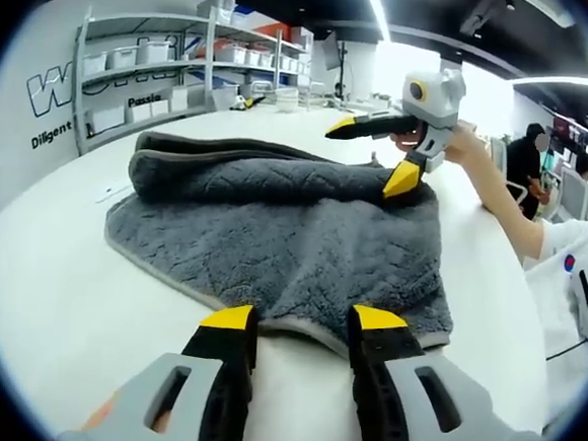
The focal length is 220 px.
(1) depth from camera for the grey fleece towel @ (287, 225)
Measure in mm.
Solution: Approx. 173 mm.
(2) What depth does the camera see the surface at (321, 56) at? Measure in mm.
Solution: Approx. 4459 mm.
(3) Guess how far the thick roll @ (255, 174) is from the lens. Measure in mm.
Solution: Approx. 192 mm.
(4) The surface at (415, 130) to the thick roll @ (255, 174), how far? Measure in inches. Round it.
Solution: Approx. 9 in.
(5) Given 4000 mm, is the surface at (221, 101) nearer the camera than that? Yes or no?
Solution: Yes.
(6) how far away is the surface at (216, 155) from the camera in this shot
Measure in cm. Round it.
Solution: Approx. 20 cm.
